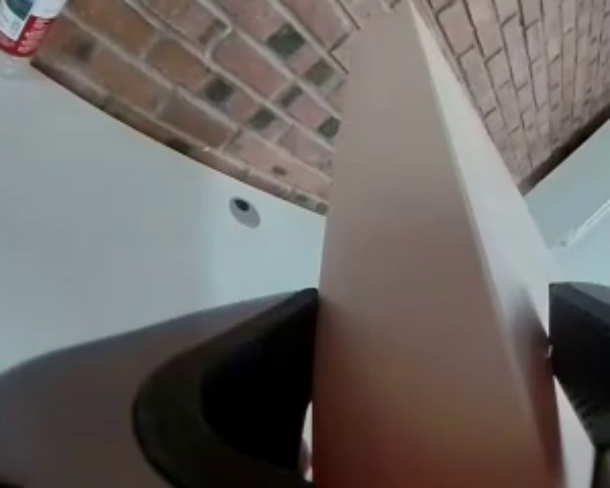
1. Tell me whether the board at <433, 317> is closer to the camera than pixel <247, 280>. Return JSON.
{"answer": true}
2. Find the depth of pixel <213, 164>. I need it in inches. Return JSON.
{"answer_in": 21.1}
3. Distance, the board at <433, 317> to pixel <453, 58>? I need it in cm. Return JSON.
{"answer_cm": 57.1}
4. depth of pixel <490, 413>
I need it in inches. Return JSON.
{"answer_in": 2.2}
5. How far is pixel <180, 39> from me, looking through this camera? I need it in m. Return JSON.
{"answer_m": 0.345}
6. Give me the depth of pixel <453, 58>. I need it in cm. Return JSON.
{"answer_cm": 45.2}
